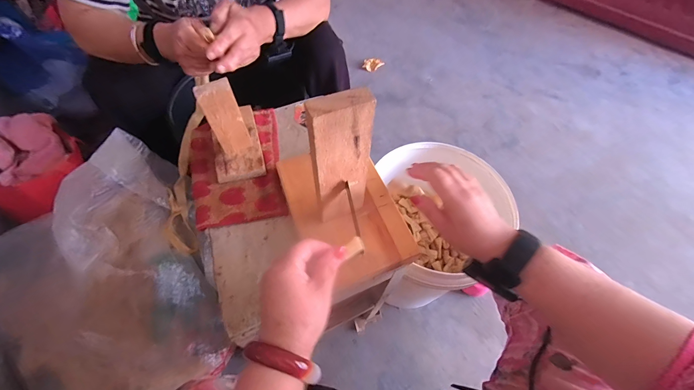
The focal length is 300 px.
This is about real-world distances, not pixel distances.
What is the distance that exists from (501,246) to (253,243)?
1.013 feet

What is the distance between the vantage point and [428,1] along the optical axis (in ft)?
5.211

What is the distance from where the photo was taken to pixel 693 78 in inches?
50.21

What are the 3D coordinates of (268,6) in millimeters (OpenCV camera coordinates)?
(-141, -338, 540)

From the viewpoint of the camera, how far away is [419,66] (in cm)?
128.8

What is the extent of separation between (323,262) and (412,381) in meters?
0.569

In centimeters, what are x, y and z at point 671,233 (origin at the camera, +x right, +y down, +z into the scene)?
(99.5, 11.8, 92.1)

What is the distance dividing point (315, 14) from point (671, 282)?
1.204m

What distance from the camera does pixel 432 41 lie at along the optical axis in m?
1.350

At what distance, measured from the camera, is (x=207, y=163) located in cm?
47.7

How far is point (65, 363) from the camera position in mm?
576

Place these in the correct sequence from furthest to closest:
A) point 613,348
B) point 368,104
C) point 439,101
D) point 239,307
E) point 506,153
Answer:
point 439,101 → point 506,153 → point 239,307 → point 613,348 → point 368,104

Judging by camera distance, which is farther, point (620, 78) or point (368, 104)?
point (620, 78)

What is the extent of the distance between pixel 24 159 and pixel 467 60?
146.9 cm

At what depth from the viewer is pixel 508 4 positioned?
63.12 inches

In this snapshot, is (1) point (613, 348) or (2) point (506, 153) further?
(2) point (506, 153)

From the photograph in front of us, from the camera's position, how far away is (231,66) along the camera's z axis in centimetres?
45.9

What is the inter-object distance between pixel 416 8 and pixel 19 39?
5.001ft

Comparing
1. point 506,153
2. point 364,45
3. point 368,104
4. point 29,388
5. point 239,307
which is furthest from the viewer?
point 364,45

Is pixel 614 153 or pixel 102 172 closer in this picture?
pixel 102 172

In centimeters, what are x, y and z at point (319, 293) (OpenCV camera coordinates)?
(-2.6, 9.4, 28.5)

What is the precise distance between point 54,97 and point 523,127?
151.9 cm

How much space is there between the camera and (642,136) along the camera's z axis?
1124 mm
